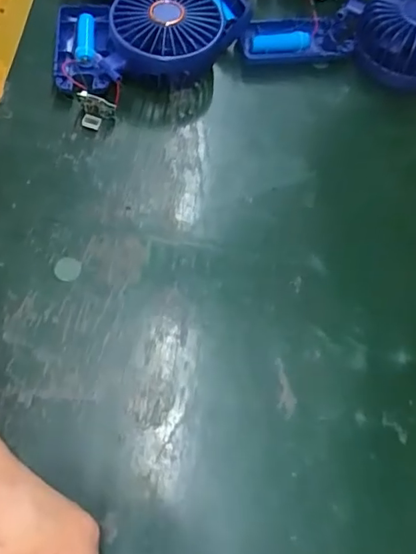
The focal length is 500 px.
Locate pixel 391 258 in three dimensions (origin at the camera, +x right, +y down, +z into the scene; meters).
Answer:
(0.124, -0.014, 0.354)

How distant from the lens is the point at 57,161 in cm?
35.0

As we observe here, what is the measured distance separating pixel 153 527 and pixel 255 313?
0.434 feet

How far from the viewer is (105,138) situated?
1.191 ft

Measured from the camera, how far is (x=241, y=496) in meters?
0.28

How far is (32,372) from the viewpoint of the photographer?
290mm

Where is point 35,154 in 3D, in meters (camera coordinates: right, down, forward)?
(-0.126, -0.089, 0.350)

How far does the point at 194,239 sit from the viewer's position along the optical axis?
1.109ft

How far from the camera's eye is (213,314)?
1.051ft

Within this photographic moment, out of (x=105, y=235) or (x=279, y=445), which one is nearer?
(x=279, y=445)

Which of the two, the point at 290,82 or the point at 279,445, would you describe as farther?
the point at 290,82

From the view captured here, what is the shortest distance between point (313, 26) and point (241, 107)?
10.4cm

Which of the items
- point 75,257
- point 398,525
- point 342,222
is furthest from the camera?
point 342,222

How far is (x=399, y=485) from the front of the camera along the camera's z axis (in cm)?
29.8

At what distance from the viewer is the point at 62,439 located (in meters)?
0.28

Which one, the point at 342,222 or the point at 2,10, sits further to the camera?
the point at 2,10

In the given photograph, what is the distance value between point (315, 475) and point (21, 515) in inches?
6.33

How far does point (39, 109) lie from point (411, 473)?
0.34m

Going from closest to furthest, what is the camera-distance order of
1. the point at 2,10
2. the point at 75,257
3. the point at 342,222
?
the point at 75,257, the point at 342,222, the point at 2,10

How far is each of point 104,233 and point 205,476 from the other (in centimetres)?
15.9

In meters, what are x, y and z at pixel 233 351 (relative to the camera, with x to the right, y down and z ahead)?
(0.015, 0.045, 0.312)

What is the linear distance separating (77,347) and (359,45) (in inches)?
13.11

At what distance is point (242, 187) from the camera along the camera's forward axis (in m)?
0.36
